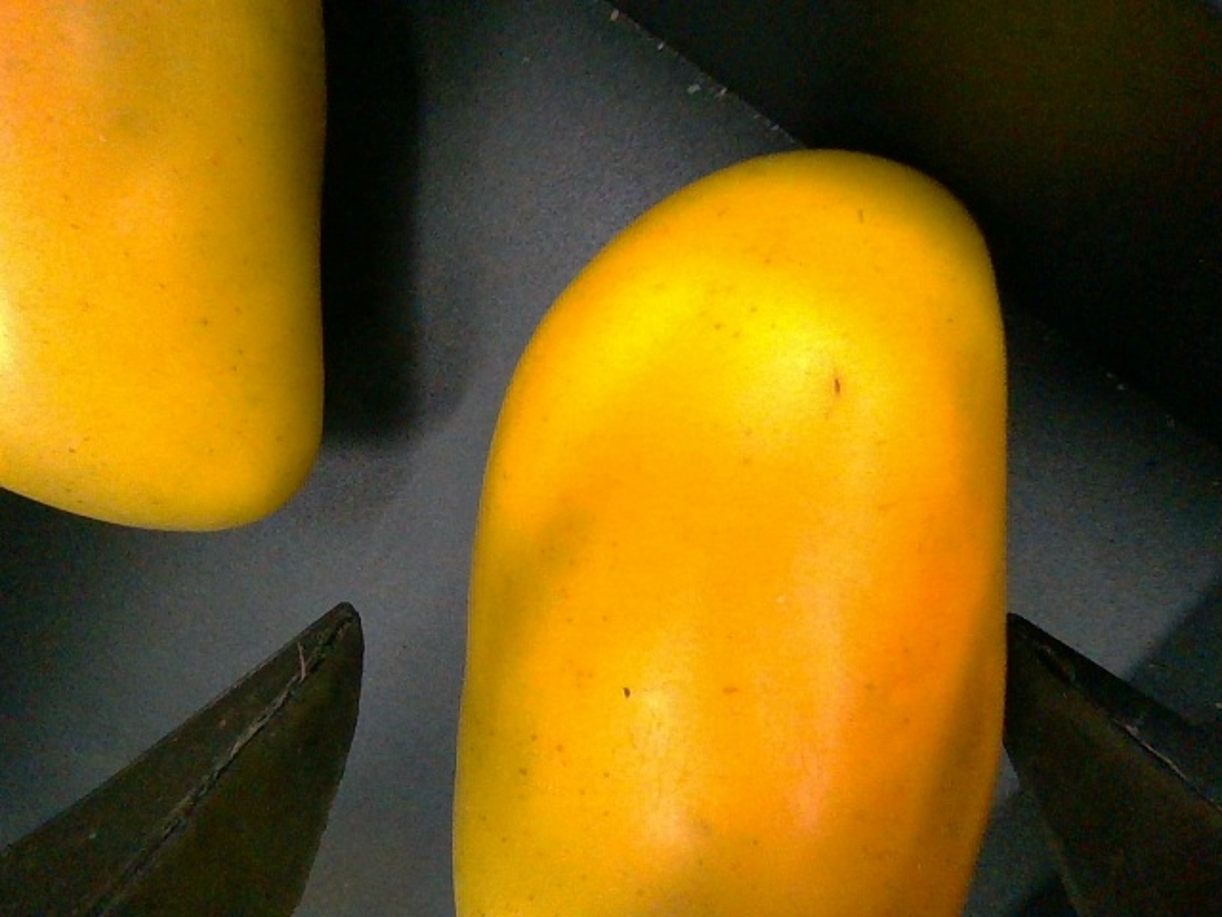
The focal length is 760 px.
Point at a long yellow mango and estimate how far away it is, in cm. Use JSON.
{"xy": [736, 650], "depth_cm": 6.6}
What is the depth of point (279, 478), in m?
0.104
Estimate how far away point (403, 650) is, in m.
0.139
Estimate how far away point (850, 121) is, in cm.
9.5
